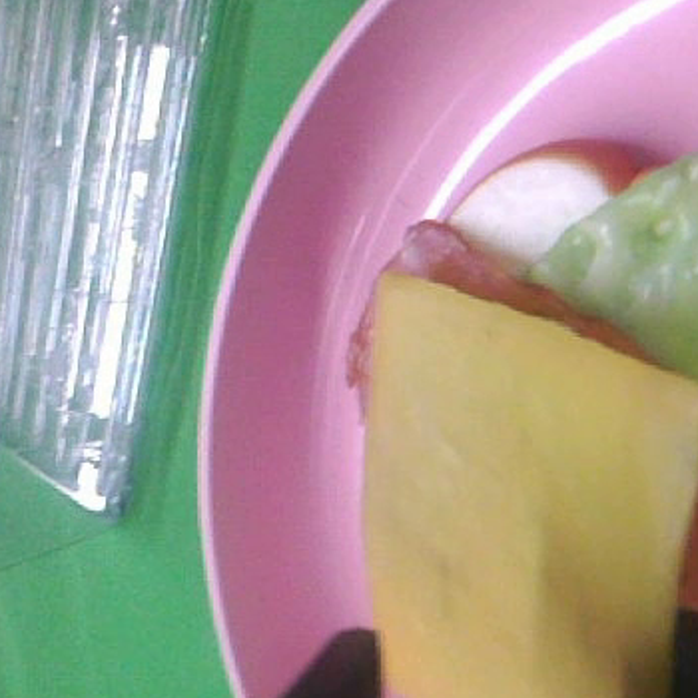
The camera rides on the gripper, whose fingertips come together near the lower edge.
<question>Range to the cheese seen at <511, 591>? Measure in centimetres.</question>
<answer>14.2 centimetres.</answer>
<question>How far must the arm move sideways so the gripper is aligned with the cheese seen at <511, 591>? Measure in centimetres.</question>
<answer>Right: 0.2 centimetres.</answer>
